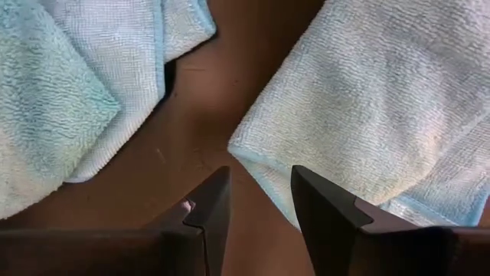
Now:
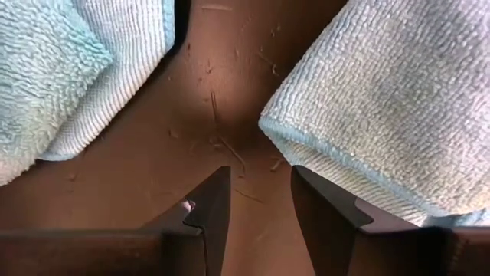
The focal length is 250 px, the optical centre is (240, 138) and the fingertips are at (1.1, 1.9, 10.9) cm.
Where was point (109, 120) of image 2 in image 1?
[117, 150]
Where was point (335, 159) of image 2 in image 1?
[283, 172]
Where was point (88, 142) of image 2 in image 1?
[101, 167]
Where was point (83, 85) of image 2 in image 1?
[101, 127]
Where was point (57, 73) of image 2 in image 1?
[83, 121]
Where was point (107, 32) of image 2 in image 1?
[117, 89]
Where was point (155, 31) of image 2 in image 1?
[151, 88]
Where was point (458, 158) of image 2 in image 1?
[360, 168]
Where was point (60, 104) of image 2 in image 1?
[84, 141]
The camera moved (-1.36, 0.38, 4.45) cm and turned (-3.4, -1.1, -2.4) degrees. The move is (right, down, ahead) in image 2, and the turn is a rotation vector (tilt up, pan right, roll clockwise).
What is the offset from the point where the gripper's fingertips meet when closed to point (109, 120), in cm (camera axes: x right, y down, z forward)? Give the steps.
In image 1: (117, 150)
Lens distortion: small
Corrected for the turn = (117, 150) rotated by (3.4, 1.1, 2.4) degrees = (123, 130)
Shift in x = 123 − 109 = 14 px
Pixels from centre = 123 − 240 = -117 px
Depth = (focal length × move right − pixels from centre × move ahead) ÷ shift = (250 × (-1.36) − (-117) × 4.45) ÷ 14 = (-340 − (-520.65)) ÷ 14 = 180.65 ÷ 14 = 12.9 cm
Right of the camera = (x − centre x) × depth ÷ focal length = (109 − 240) × 12.9 ÷ 250 = -6.8 cm
Down from the camera = (y − centre y) × depth ÷ focal length = (120 − 138) × 12.9 ÷ 250 = -0.9 cm
From the fingertips = (right, down, depth) − fingertips = (-6.8, -0.9, 12.9) − (1.1, 1.9, 10.9) = (-7.9, -2.8, 2.0) cm
Between the fingers? no
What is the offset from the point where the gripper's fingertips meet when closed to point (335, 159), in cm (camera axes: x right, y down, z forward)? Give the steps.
In image 1: (283, 172)
Lens distortion: small
Corrected for the turn = (283, 172) rotated by (3.4, 1.1, 2.4) degrees = (287, 159)
Shift in x = 287 − 335 = -48 px
Pixels from centre = 287 − 240 = 47 px
Depth = (focal length × move right − pixels from centre × move ahead) ÷ shift = (250 × (-1.36) − 47 × 4.45) ÷ (-48) = (-340 − 209.15) ÷ (-48) = -549.15 ÷ (-48) = 11.4 cm
Right of the camera = (x − centre x) × depth ÷ focal length = (335 − 240) × 11.4 ÷ 250 = 4.3 cm
Down from the camera = (y − centre y) × depth ÷ focal length = (159 − 138) × 11.4 ÷ 250 = 1.0 cm
From the fingertips = (right, down, depth) − fingertips = (4.3, 1.0, 11.4) − (1.1, 1.9, 10.9) = (3.2, -0.9, 0.5) cm
Between the fingers? maybe
